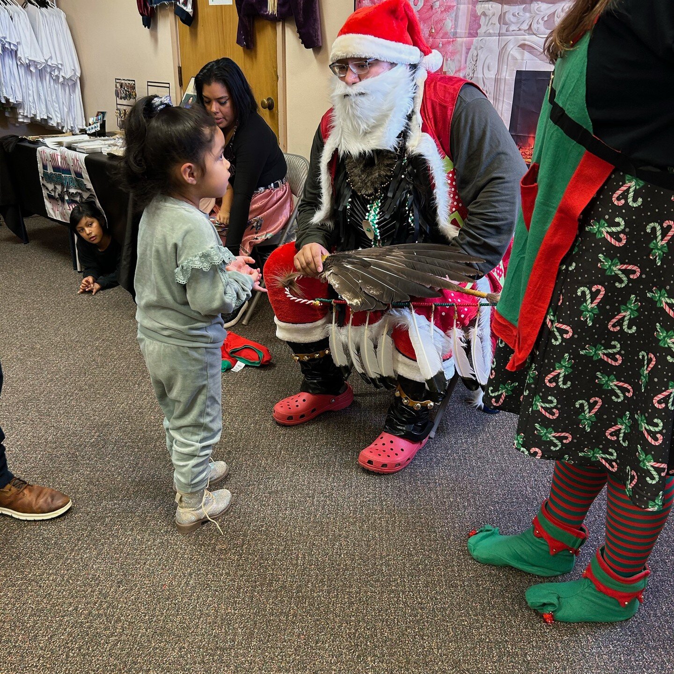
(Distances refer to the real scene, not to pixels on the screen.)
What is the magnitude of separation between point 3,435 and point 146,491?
405 mm

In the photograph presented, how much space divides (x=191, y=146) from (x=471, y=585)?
1174 millimetres

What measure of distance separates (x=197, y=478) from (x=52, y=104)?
14.0 ft

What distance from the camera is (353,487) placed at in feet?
5.23

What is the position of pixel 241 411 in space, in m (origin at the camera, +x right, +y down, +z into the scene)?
(-0.34, 0.27, 1.95)

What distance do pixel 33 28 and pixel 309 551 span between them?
4.67 m

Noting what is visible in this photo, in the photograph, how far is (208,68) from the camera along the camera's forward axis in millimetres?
2232

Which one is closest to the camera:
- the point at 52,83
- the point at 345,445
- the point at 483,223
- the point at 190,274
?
the point at 190,274

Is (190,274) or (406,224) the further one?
(406,224)

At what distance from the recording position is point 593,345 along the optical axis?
937 millimetres

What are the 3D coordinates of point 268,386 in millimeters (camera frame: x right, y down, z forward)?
(-267, 193, 2123)

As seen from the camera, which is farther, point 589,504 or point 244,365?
point 244,365

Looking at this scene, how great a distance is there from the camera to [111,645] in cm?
113

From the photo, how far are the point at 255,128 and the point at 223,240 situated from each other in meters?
0.51

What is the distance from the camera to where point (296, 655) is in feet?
3.64

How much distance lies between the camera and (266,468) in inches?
65.3

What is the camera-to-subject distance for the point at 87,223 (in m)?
2.98

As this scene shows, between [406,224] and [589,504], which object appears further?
[406,224]

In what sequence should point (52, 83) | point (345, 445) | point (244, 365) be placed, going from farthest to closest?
1. point (52, 83)
2. point (244, 365)
3. point (345, 445)

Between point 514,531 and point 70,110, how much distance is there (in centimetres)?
486

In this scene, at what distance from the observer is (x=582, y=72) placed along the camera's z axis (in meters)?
0.80

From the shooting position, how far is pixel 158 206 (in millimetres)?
1196

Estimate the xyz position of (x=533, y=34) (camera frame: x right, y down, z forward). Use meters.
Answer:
(0.76, -1.17, 2.10)
